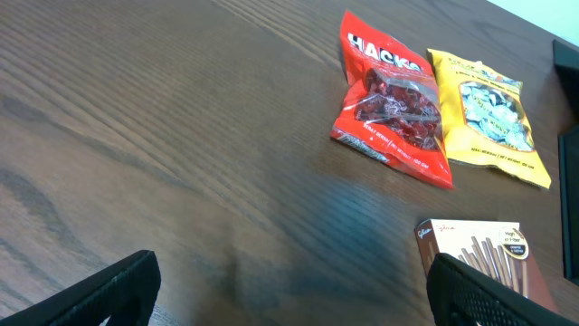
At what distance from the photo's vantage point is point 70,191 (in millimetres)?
178

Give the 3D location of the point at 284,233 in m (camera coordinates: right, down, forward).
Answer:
(-0.005, 0.047, 0.197)

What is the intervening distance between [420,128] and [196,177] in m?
0.174

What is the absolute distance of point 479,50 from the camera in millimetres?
387

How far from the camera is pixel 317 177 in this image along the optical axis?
0.225 meters

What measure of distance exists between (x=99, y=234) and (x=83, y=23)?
191 mm

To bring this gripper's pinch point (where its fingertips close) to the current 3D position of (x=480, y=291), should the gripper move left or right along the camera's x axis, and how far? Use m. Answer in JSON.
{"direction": "right", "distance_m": 0.046}

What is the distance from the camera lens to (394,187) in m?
0.237

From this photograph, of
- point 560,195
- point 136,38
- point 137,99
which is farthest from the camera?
point 560,195

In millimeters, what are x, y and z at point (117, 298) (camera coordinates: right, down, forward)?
(-45, 35, 75)

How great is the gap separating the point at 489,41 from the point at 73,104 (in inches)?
19.52

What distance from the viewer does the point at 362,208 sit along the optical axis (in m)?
0.220

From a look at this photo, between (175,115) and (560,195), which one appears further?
(560,195)

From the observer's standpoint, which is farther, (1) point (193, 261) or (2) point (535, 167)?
(2) point (535, 167)

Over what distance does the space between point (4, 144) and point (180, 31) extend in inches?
6.34

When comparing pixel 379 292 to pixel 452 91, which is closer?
pixel 379 292

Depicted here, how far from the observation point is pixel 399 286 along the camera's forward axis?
196 millimetres

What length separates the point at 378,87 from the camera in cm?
24.5

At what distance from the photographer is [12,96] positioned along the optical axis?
200 mm

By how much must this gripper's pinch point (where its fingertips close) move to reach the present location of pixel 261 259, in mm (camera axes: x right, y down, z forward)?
(-18, 27, 89)

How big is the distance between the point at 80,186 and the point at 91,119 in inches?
2.08

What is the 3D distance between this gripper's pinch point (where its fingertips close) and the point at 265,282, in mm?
93

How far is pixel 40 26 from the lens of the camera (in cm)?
23.5

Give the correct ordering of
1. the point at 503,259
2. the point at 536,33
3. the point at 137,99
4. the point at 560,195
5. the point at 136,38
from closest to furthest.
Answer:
the point at 503,259 → the point at 137,99 → the point at 136,38 → the point at 560,195 → the point at 536,33

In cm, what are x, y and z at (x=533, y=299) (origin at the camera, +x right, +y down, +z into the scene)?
(15.5, 8.7, 18.6)

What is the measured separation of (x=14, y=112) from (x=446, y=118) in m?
0.337

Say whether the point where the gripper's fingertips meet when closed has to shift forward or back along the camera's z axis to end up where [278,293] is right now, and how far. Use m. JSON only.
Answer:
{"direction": "forward", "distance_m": 0.082}
